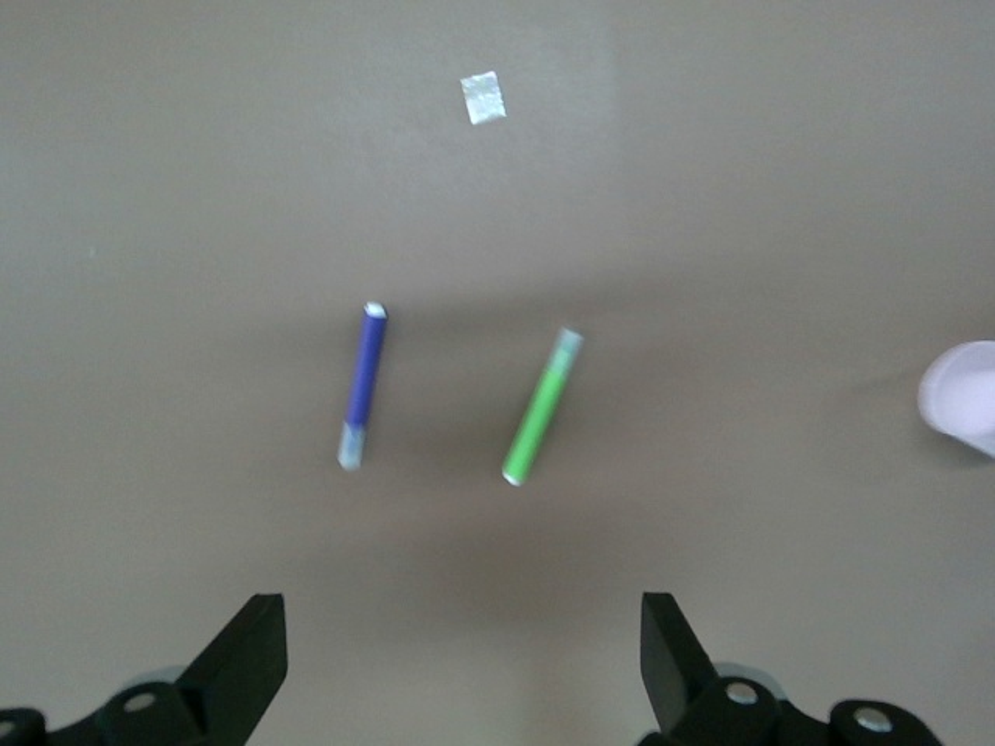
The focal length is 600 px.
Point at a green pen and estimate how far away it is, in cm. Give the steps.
Position in the image: (541, 406)
Endpoints: (510, 482), (574, 332)
Size in the image = sqrt((574 - 510)^2 + (482 - 332)^2) = 163 px
Physical size ≈ 13.1 cm
Distance from the camera = focal length * physical size / size in the image = 600 * 13.1 / 163 = 48.2 cm
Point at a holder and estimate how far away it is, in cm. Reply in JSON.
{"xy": [967, 397], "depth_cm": 44.8}
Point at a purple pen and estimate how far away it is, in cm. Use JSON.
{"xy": [361, 384], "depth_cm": 46.2}
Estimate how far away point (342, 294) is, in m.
0.448
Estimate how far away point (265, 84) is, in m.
0.405
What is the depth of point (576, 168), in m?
0.426
